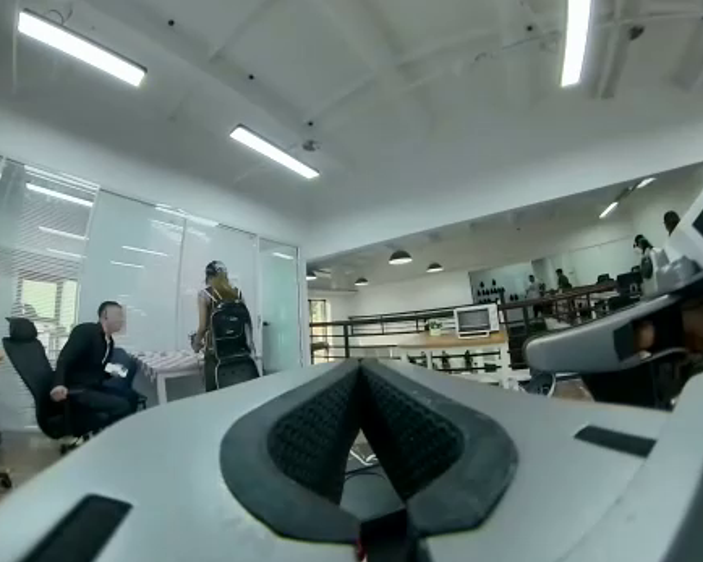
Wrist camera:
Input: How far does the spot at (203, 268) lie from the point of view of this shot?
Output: 2.81 m
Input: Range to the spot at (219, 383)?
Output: 1.51 m
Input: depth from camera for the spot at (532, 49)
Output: 1.63 m
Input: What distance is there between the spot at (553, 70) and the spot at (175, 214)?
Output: 5.10 m
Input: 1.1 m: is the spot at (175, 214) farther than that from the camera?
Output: Yes
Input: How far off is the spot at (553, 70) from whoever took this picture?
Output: 1.84 m
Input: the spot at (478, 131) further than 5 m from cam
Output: No
